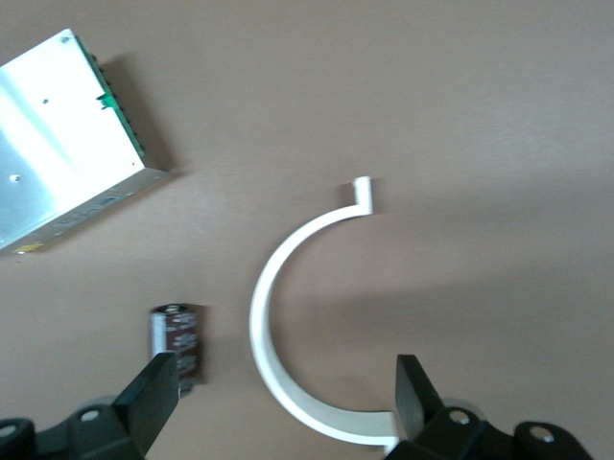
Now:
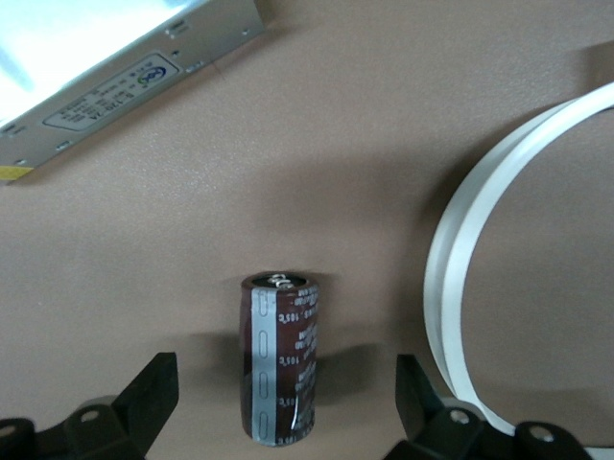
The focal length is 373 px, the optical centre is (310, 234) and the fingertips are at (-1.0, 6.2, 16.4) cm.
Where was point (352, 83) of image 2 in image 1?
[216, 200]
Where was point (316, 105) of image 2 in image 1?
[198, 211]
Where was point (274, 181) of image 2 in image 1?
[175, 253]
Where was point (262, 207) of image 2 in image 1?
[169, 268]
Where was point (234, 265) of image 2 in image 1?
[154, 300]
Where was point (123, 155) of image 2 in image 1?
[93, 237]
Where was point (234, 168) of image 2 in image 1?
[153, 245]
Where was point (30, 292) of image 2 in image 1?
[36, 314]
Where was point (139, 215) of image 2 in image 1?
[100, 270]
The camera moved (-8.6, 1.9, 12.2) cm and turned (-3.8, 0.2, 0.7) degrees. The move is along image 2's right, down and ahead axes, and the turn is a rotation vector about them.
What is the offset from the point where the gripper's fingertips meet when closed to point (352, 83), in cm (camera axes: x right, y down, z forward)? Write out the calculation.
Same point in image 1: (216, 200)
Lens distortion: small
Without the rotation = (216, 200) rotated by (3.8, -0.2, -0.7) degrees = (213, 176)
Disparity in x = 213 - 352 = -139 px
Pixels from centre = 213 - 310 = -97 px
Depth = (focal length * move right - pixels from centre * move ahead) / disparity = (373 * (-8.6) - (-97) * 12.2) / (-139) = (-3207.8 - (-1183.4)) / (-139) = -2024.4 / (-139) = 14.6 cm
Right of the camera = (x - centre x) * depth / focal length = (352 - 310) * 14.6 / 373 = 1.6 cm
Down from the camera = (y - centre y) * depth / focal length = (83 - 234) * 14.6 / 373 = -5.9 cm
Offset = (right, down, depth) - fingertips = (1.6, -5.9, 14.6) - (-1.0, 6.2, 16.4) = (2.6, -12.1, -1.8) cm
Would the fingertips close on that exact spot? no
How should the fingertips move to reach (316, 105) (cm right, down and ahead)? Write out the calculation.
Same point in image 1: (198, 211)
Lens distortion: small
Without the rotation = (198, 211) rotated by (3.8, -0.2, -0.7) degrees = (195, 187)
Disparity in x = 195 - 316 = -121 px
Pixels from centre = 195 - 310 = -115 px
Depth = (focal length * move right - pixels from centre * move ahead) / disparity = (373 * (-8.6) - (-115) * 12.2) / (-121) = (-3207.8 - (-1403)) / (-121) = -1804.8 / (-121) = 14.9 cm
Right of the camera = (x - centre x) * depth / focal length = (316 - 310) * 14.9 / 373 = 0.2 cm
Down from the camera = (y - centre y) * depth / focal length = (105 - 234) * 14.9 / 373 = -5.2 cm
Offset = (right, down, depth) - fingertips = (0.2, -5.2, 14.9) - (-1.0, 6.2, 16.4) = (1.2, -11.4, -1.5) cm
Would the fingertips close on that exact spot? no
